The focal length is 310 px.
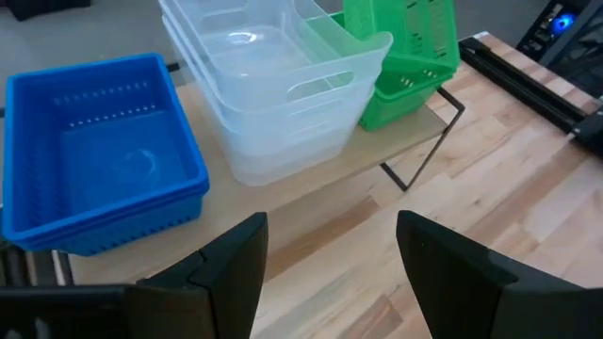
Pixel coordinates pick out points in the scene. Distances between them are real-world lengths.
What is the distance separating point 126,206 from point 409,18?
1.178ft

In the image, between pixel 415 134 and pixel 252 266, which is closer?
pixel 252 266

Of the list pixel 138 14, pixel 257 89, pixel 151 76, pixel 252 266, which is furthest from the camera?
pixel 138 14

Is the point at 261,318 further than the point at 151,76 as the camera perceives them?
Yes

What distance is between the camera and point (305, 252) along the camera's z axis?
409 mm

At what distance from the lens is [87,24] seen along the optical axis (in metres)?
2.025

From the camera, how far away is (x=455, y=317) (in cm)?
7.2

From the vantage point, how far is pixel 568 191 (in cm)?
54.0

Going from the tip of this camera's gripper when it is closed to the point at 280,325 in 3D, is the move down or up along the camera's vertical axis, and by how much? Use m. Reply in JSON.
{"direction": "down", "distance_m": 0.159}

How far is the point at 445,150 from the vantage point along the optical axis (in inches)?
22.00

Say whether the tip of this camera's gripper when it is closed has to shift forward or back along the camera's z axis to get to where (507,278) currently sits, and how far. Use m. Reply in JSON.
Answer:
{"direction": "back", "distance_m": 0.049}

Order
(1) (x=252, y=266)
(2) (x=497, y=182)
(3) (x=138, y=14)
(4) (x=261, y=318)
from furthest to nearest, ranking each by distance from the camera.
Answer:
(3) (x=138, y=14), (2) (x=497, y=182), (4) (x=261, y=318), (1) (x=252, y=266)

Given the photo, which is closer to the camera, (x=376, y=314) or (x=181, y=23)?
(x=181, y=23)

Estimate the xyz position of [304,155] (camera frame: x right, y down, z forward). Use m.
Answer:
(0.000, -0.016, 0.285)

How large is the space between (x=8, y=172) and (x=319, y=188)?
0.751 feet

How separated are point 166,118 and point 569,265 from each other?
1.925 ft

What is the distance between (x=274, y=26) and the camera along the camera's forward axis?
1.216ft

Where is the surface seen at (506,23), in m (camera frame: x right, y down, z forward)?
(1.938, -1.436, 2.896)

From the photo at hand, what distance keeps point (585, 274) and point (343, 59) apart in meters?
0.508

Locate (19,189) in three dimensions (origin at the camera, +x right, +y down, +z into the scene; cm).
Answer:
(-17.9, 1.1, 18.9)

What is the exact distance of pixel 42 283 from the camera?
0.331 metres

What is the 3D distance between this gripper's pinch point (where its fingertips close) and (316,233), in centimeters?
32.5

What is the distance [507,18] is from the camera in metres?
2.954

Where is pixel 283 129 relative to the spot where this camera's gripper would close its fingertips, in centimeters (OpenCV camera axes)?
(-2.7, -5.2, 12.7)

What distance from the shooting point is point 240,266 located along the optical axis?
0.246 ft

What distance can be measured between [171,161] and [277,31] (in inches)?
8.36

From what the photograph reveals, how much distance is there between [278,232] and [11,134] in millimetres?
292
